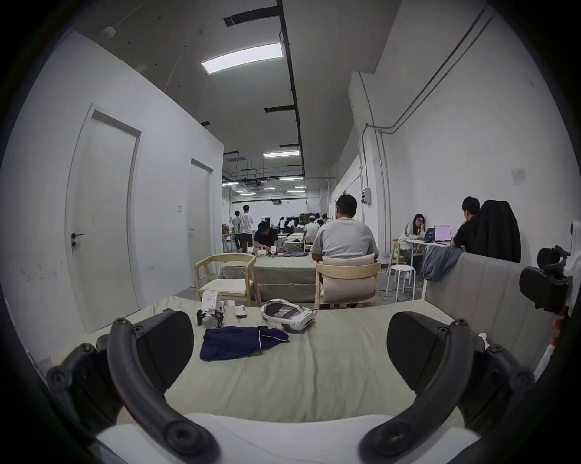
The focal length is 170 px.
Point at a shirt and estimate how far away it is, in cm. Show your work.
Position in the image: (346, 237)
Endpoints: (314, 242), (372, 234)
Apparent span = √((372 − 314)² + (242 − 234)²) = 59 px
Actual span ≈ 49.0 cm
Depth = focal length × actual span / apparent span = 170 × 49.0 / 59 = 141.2 cm
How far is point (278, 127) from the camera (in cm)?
649.6
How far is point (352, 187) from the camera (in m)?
5.28
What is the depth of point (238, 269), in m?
2.11
